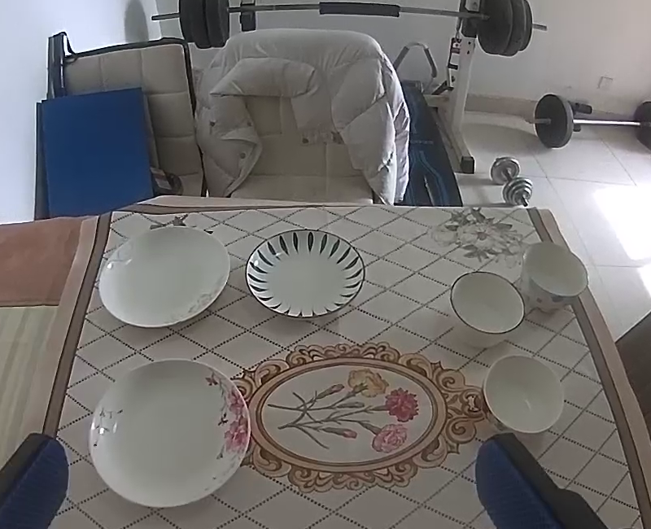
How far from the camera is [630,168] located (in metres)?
2.401

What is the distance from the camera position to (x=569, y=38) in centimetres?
232.8

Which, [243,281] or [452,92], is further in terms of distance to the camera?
[452,92]

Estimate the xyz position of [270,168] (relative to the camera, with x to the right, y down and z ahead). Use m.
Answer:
(-0.156, -0.278, 1.421)

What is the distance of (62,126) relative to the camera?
1.171 m

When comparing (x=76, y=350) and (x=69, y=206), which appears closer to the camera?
(x=76, y=350)

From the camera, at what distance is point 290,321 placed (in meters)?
0.718

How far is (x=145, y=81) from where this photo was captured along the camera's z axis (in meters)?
1.269

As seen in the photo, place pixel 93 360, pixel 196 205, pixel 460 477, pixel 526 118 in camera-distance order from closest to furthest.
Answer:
pixel 460 477
pixel 93 360
pixel 196 205
pixel 526 118

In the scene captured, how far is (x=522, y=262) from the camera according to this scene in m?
0.743

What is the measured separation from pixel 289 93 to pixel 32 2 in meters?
0.758

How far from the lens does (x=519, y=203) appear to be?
2.024m

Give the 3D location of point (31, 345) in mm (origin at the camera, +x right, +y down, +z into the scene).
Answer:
(-449, 121, 661)

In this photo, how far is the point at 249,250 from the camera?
81.6cm

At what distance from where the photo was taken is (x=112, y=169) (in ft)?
4.029

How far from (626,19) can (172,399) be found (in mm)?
2951

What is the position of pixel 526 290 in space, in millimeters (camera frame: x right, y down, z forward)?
(317, 37, 740)

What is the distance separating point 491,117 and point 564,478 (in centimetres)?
241.3

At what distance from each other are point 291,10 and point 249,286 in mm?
1768

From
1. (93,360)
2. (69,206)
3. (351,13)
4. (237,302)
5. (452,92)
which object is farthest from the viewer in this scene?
(452,92)

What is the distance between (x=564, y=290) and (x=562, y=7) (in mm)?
2244

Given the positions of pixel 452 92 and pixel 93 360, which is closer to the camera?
pixel 93 360

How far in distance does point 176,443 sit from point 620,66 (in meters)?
3.036
